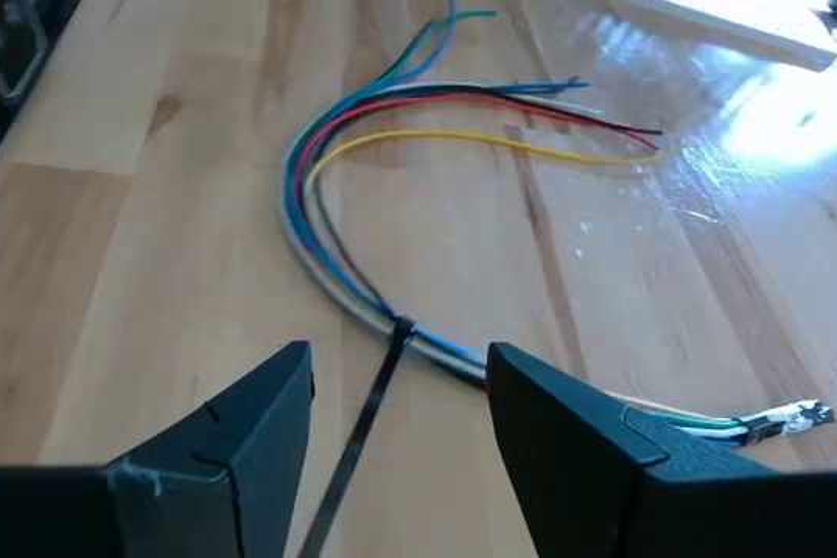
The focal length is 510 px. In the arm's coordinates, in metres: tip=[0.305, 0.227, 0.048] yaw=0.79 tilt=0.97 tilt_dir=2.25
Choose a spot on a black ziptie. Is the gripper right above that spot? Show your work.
Black ziptie: pixel (364, 411)
Going straight down, the gripper lands at: (359, 449)
Offset right in the picture ≈ 0.001 m
Offset up in the picture ≈ 0.013 m
Picture right, in the arm's axes = (cos(yaw), sin(yaw)) = (cos(0.79), sin(0.79)) = (0.704, 0.710)
Picture up, in the arm's axes = (-sin(yaw), cos(yaw)) = (-0.710, 0.704)
Move = offset right * picture right + offset up * picture up = 0.001 * (0.704, 0.710) + 0.013 * (-0.710, 0.704) = (-0.009, 0.010) m
New position = tip + move = (0.305, 0.227) + (-0.009, 0.010) = (0.296, 0.237) m
Length of the move = sqrt((-0.009)^2 + 0.010^2) = 0.013 m
Lined up (within 0.02 m)? 0.013 < 0.02, so yes
